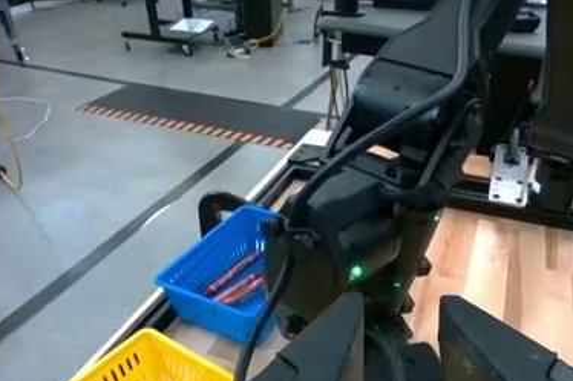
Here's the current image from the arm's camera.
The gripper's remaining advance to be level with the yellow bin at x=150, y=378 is 24.8 centimetres.
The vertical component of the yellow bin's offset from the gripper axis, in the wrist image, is 20.3 centimetres down.
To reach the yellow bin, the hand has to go left.
